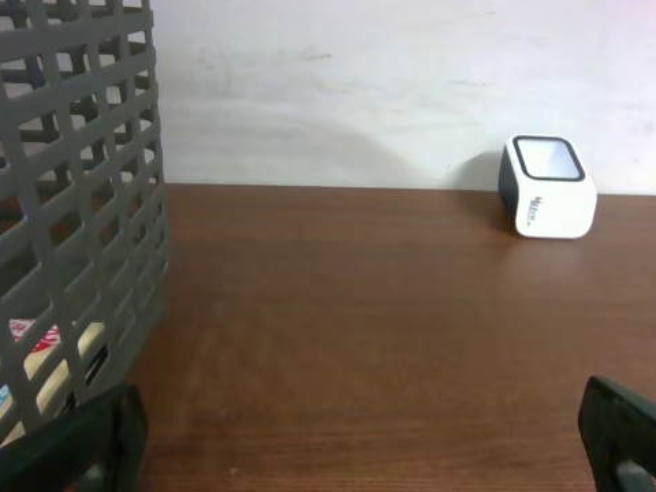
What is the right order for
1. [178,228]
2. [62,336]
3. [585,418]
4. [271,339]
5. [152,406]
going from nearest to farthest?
1. [585,418]
2. [62,336]
3. [152,406]
4. [271,339]
5. [178,228]

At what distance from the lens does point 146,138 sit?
0.943 feet

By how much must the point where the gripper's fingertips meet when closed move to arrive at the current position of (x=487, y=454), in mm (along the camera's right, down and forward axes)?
(91, 95, 170)

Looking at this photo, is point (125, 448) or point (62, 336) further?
point (62, 336)

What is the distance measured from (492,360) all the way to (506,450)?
0.261 feet

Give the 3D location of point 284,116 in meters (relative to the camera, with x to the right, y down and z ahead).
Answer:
(-0.056, -0.170, 0.591)

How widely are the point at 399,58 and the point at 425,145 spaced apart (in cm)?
11.9

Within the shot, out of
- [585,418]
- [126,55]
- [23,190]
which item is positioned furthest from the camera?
[126,55]

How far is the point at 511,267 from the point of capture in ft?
1.470

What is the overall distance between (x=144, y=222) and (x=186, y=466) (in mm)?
155

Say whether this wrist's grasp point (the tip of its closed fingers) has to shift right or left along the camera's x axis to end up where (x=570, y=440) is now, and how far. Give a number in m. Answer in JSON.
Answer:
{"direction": "right", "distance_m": 0.148}

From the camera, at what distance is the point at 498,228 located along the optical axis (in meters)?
0.521

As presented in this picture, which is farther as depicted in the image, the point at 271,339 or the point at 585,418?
the point at 271,339

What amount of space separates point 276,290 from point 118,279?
0.166 meters

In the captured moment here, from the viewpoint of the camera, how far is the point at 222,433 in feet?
0.933

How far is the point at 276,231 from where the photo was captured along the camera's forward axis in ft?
1.693

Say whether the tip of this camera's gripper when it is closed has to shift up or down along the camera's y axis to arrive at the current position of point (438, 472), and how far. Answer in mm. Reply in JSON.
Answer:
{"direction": "down", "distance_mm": 100}

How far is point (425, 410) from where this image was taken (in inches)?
11.59

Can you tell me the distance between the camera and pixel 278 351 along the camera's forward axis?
1.137 ft

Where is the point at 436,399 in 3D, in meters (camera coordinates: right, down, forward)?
(0.076, 0.107, 0.302)

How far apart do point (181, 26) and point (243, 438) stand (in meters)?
0.480

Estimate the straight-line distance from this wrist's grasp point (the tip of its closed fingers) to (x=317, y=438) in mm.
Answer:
205

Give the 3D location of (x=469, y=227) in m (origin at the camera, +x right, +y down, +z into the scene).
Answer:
(0.171, -0.022, 0.525)

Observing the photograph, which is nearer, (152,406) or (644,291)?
(152,406)

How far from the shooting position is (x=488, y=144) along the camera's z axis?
0.593m

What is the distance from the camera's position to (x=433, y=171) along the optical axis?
0.618 m

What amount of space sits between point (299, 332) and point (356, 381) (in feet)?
0.226
